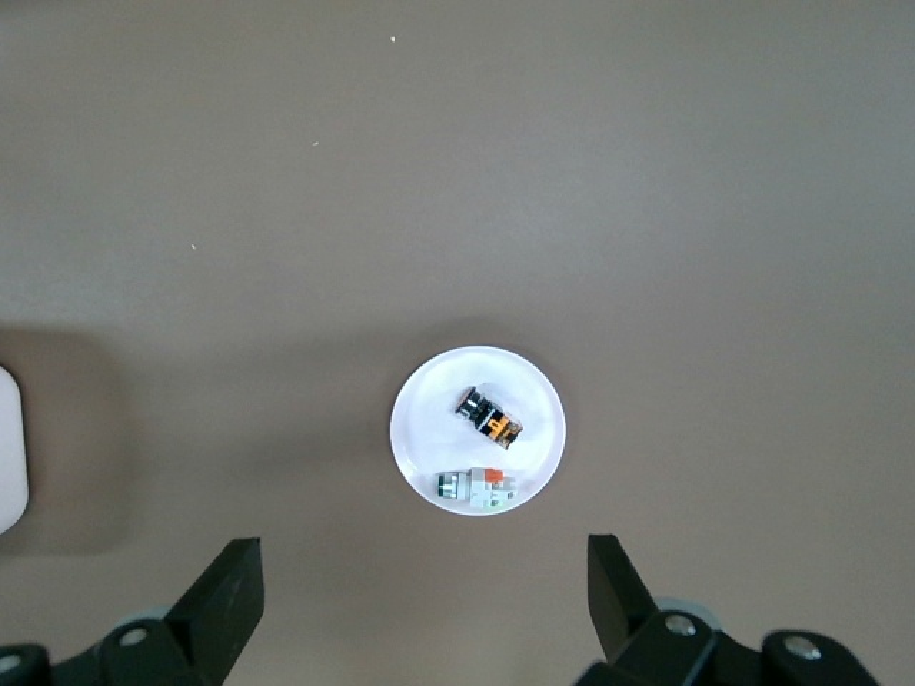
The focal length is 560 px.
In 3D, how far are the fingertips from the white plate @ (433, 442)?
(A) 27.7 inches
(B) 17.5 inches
(B) 17.5 inches
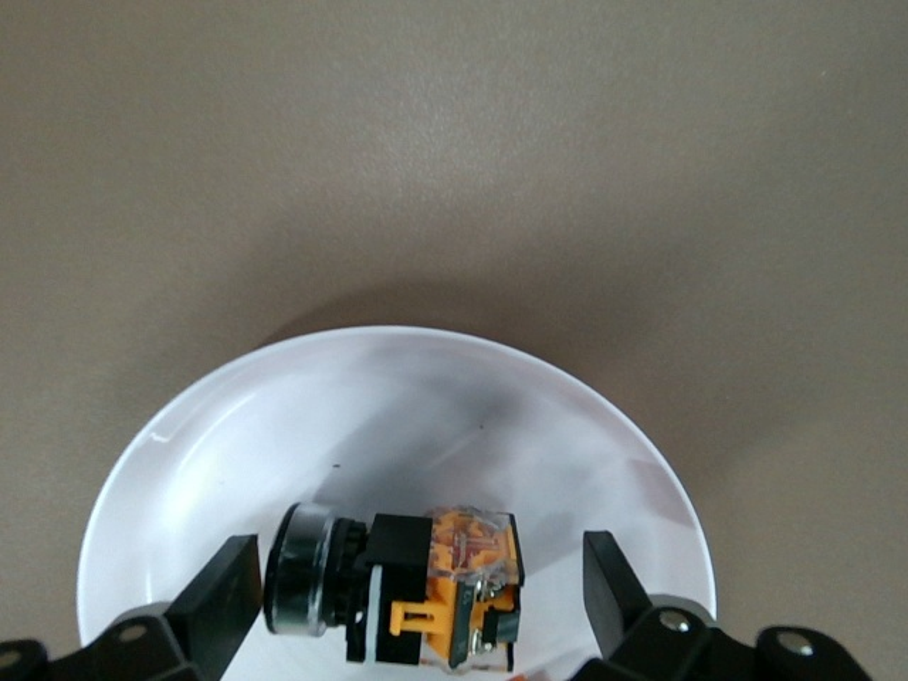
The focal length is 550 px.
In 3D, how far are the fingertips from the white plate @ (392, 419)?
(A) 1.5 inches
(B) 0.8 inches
(A) 1.5 inches
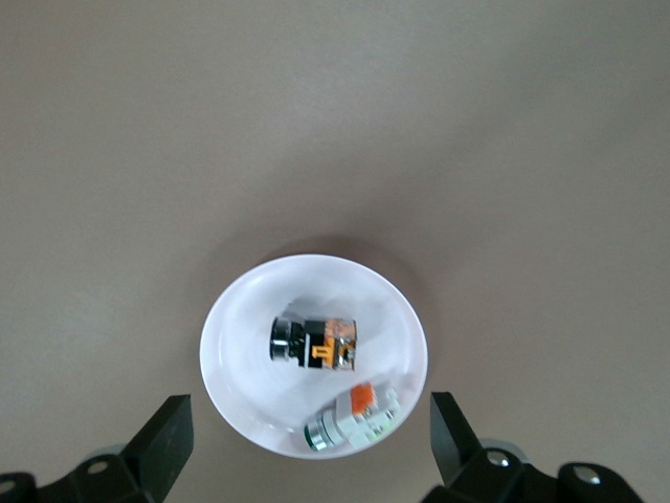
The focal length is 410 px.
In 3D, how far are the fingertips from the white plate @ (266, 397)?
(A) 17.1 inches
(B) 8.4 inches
(B) 8.4 inches
